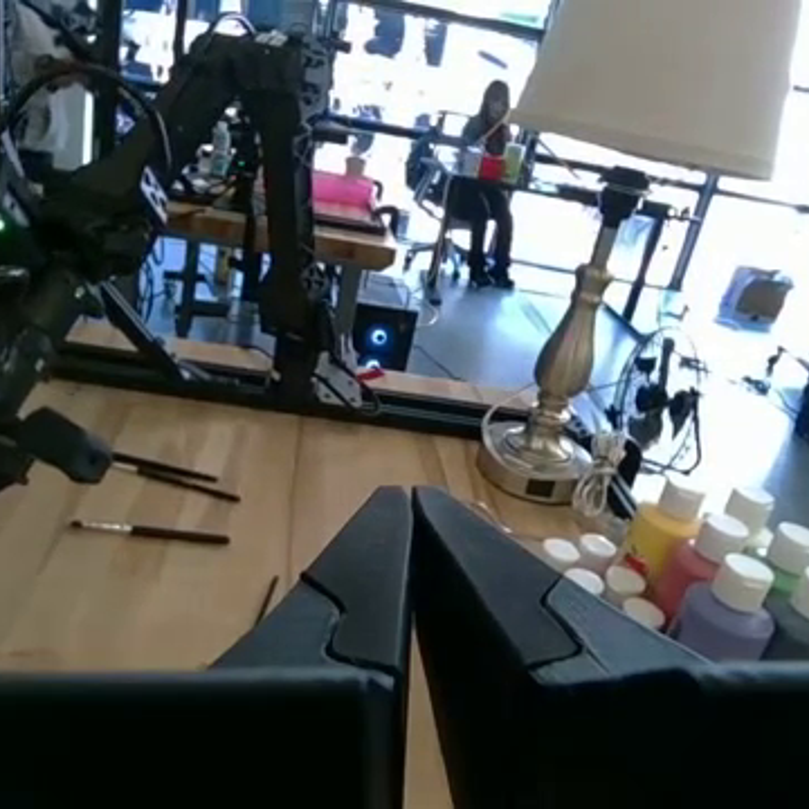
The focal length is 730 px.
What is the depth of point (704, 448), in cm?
320.9
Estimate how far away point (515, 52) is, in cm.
403.3
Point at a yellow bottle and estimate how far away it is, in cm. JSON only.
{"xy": [668, 517], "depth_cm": 50.6}
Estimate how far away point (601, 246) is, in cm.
72.6
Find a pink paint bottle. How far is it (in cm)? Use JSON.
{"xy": [695, 562], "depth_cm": 46.4}
